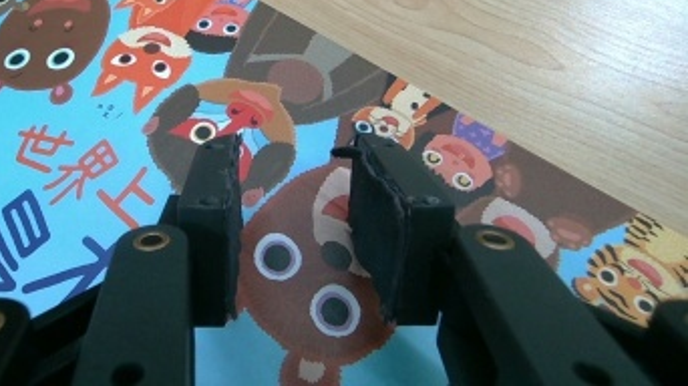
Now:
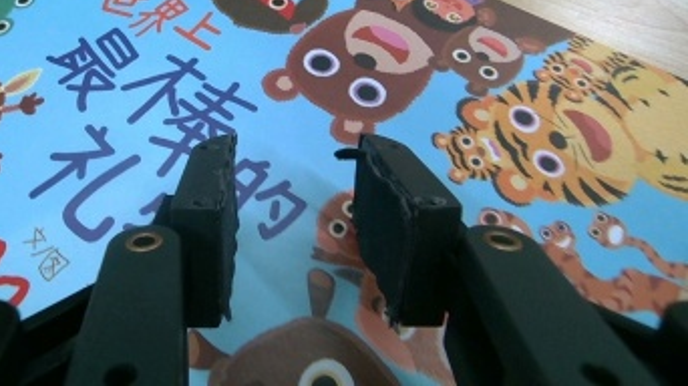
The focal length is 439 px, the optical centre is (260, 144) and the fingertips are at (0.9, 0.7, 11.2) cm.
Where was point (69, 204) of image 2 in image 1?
out of view
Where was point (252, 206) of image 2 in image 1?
out of view
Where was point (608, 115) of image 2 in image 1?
out of view
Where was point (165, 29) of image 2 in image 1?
[87, 193]
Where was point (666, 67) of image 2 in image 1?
out of view
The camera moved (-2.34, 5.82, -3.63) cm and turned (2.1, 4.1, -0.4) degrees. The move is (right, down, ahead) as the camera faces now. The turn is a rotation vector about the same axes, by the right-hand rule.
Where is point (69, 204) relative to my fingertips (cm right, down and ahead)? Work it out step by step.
Same point in image 1: out of view, so can't triangulate
Estimated depth ≈ 12.0 cm
Right of the camera = (x - centre x) * depth / focal length = (69 - 260) * 12.0 / 439 = -5.2 cm
Down from the camera = (y - centre y) * depth / focal length = (204 - 144) * 12.0 / 439 = 1.6 cm
From the fingertips = (right, down, depth) - fingertips = (-5.2, 1.6, 12.0) - (0.9, 0.7, 11.2) = (-6.1, 0.9, 0.8) cm
If I closed now, would that point be between the fingertips? no
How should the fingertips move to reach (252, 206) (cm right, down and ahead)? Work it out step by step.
Same point in image 1: out of view, so can't triangulate
Estimated depth ≈ 11.8 cm
Right of the camera = (x - centre x) * depth / focal length = (252 - 260) * 11.8 / 439 = -0.2 cm
Down from the camera = (y - centre y) * depth / focal length = (206 - 144) * 11.8 / 439 = 1.7 cm
From the fingertips = (right, down, depth) - fingertips = (-0.2, 1.7, 11.8) - (0.9, 0.7, 11.2) = (-1.1, 1.0, 0.6) cm
If I closed now, would that point be between the fingertips? maybe
